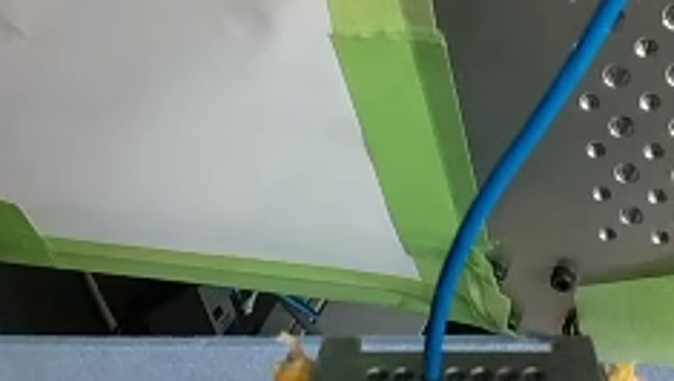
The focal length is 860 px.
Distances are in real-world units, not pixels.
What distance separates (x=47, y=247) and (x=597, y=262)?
33.1 cm

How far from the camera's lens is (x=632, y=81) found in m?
0.277

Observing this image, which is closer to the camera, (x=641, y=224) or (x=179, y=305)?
(x=641, y=224)

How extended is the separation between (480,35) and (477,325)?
151 mm

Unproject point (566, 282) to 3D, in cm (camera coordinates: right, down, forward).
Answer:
(9.5, 3.8, 35.0)

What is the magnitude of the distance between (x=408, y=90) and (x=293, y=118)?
0.058m

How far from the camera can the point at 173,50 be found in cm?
36.7

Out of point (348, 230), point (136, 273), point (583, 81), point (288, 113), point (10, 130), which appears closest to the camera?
point (583, 81)

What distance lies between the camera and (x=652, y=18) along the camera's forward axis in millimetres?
261

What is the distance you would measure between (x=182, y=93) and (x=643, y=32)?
0.652 ft

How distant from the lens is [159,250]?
478 millimetres

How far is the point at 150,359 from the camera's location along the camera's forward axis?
0.453 metres

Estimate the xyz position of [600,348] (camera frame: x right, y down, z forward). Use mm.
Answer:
(111, 66, 352)

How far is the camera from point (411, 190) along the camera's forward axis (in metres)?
0.356

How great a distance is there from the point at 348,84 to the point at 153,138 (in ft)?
0.398

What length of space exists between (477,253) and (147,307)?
23.57 inches

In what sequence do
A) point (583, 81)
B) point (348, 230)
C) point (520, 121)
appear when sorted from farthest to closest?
point (348, 230) → point (520, 121) → point (583, 81)

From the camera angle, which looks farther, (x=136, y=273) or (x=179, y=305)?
(x=179, y=305)

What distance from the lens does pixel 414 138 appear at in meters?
0.336

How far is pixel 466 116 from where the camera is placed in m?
0.317

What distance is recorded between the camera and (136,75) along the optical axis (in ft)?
1.282

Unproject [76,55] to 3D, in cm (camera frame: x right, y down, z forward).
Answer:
(-11.3, -5.8, 40.4)

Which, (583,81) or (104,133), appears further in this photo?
(104,133)
